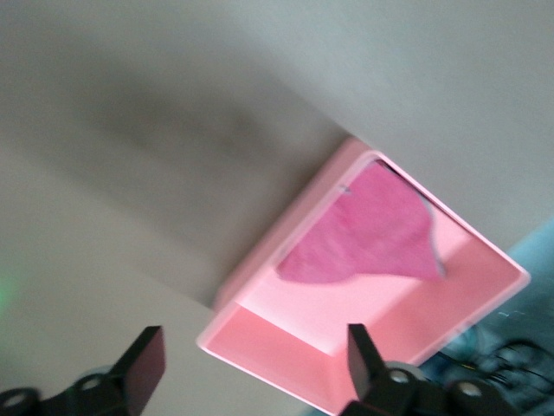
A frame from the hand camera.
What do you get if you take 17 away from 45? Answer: 28
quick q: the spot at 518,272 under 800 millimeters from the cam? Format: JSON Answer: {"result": true}
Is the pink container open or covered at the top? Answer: It's open.
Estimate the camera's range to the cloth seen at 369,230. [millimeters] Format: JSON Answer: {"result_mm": 443}
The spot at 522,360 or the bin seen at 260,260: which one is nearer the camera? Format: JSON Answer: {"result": "bin seen at 260,260"}
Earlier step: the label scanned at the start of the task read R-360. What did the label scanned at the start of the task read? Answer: R-360
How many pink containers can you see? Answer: There is one pink container.
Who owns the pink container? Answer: The photo can't tell me that.
